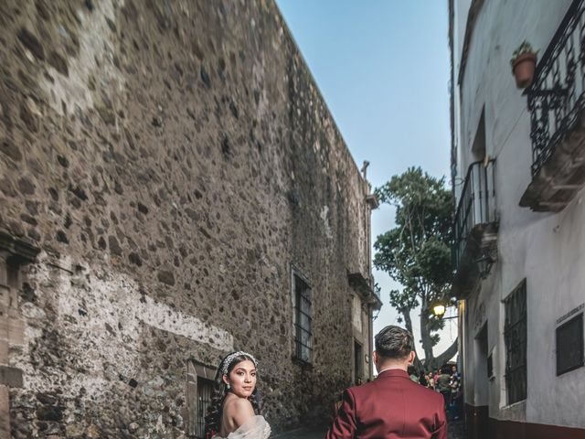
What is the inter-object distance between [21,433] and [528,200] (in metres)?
4.36

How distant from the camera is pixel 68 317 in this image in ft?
17.0

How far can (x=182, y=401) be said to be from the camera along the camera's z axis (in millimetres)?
7062

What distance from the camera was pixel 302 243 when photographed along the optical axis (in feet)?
41.1

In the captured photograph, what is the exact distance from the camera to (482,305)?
34.6 ft

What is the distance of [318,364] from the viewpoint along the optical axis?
43.1 ft

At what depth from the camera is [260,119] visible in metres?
10.5

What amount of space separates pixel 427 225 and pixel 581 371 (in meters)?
21.4

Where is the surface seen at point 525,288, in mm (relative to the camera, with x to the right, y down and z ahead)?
(2550, 756, 7062)

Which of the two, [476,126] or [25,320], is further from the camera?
[476,126]

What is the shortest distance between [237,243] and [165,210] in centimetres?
213

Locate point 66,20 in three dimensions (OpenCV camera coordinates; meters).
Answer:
(-2.00, -1.75, 5.69)

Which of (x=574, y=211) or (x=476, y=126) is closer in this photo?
(x=574, y=211)

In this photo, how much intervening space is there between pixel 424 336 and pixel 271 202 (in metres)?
16.5

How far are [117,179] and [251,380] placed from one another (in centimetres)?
334

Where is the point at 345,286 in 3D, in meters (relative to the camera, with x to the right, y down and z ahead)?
(1.37, 1.72, 16.50)

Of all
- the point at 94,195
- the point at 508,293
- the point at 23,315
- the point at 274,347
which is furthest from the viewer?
the point at 274,347

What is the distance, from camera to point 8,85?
15.9 feet

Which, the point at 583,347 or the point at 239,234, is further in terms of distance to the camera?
the point at 239,234

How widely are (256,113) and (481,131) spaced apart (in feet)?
12.8

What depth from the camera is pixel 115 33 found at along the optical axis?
6.46 meters

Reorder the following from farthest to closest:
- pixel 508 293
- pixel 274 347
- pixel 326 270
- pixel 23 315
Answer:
pixel 326 270
pixel 274 347
pixel 508 293
pixel 23 315

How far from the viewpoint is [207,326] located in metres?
7.88
